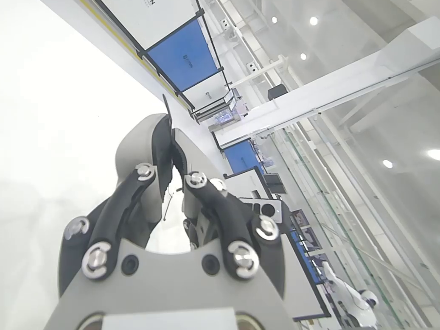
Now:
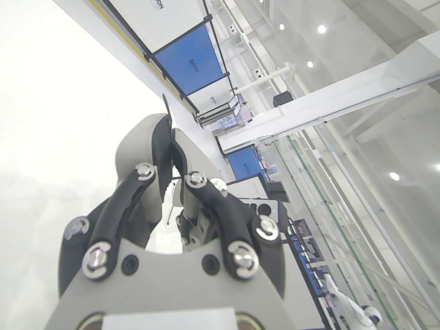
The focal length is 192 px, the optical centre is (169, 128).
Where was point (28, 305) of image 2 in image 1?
[27, 310]
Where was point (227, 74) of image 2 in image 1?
[221, 69]
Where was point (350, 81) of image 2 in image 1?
[343, 72]
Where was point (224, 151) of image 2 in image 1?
[221, 146]
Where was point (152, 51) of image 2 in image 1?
[145, 48]
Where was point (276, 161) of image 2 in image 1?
[272, 154]
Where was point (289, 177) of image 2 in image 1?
[286, 169]
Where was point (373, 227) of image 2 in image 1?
[368, 215]
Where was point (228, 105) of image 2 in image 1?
[223, 100]
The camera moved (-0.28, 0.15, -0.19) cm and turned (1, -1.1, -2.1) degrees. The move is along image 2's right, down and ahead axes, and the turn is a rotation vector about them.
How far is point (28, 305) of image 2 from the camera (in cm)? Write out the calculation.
In image 1: (27, 310)
Lens distortion: too large to triangulate
Depth ≈ 15.9 cm
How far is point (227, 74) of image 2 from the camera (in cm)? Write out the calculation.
In image 1: (221, 69)
Lens distortion: small
With the camera's turn undone = (221, 69) rotated by (-1, 1.1, 2.1) degrees = (227, 74)
Disparity in x = 227 - 227 = 0 px, too small to triangulate
Depth ≈ 310.1 cm
